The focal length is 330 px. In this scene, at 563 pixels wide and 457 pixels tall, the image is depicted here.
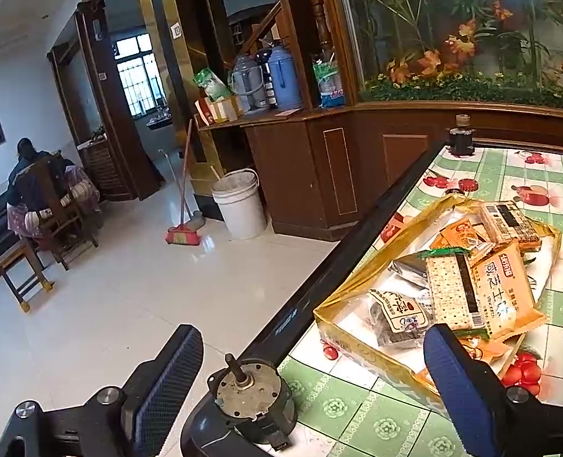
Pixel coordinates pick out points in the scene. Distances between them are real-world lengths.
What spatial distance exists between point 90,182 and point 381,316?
3.313 m

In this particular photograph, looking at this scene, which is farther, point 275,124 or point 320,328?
point 275,124

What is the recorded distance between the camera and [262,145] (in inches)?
69.34

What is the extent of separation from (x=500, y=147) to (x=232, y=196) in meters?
1.574

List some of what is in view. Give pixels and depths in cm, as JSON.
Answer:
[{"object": "dark ink bottle", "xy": [462, 136], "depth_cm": 64.4}, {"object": "cracker pack", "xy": [450, 289], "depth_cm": 27.4}, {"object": "shallow gold tray", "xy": [354, 283], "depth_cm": 34.4}, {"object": "small dark pack", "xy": [399, 316], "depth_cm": 28.2}, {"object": "orange biscuit pack", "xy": [502, 294], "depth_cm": 25.0}, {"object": "beige pack", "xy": [507, 221], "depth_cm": 32.1}]

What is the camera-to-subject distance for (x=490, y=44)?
1.001 m

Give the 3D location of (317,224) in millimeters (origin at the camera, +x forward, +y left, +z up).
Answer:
(1839, -205, 21)

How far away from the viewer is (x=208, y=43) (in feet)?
6.398

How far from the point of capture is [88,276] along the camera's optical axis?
2.298 metres

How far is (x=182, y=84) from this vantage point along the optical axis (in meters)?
2.012

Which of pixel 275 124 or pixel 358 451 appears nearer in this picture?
pixel 358 451

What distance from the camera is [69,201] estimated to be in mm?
2564

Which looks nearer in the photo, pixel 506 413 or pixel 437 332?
pixel 506 413

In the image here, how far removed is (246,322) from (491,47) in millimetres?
1660

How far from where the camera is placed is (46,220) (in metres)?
2.366

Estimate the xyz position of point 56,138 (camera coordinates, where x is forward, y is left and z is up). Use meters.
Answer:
(3.895, 3.399, 1.352)

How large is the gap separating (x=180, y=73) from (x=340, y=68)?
1.148 meters

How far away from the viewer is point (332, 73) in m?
1.474
